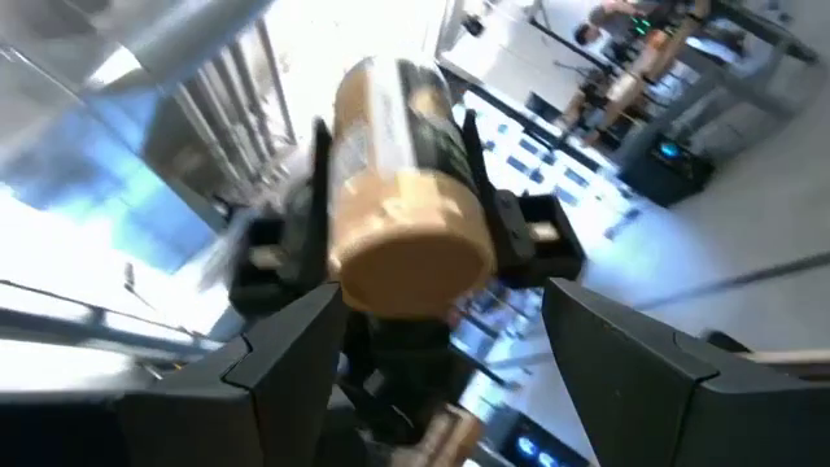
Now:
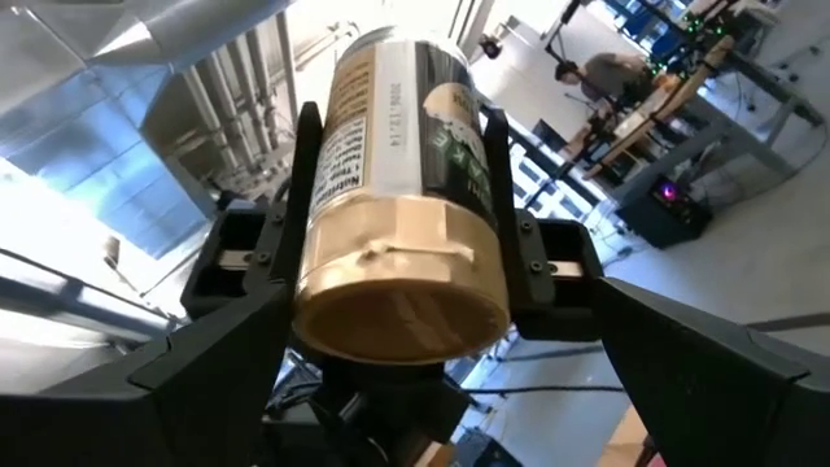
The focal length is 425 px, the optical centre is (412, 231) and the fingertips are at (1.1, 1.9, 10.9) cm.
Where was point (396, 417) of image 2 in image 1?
[413, 384]
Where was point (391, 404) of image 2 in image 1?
[406, 372]
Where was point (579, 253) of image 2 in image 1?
[554, 222]
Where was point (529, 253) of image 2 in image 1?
[510, 223]
